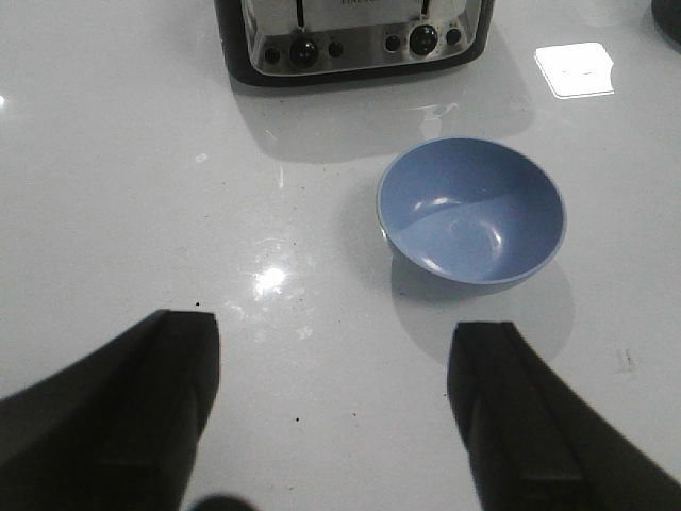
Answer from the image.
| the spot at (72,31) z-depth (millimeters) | 603 |
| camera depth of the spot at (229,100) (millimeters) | 531 |
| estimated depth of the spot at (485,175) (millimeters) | 428 |
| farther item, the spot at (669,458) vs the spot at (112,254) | spot at (112,254) |
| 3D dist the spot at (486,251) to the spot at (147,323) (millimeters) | 349 |
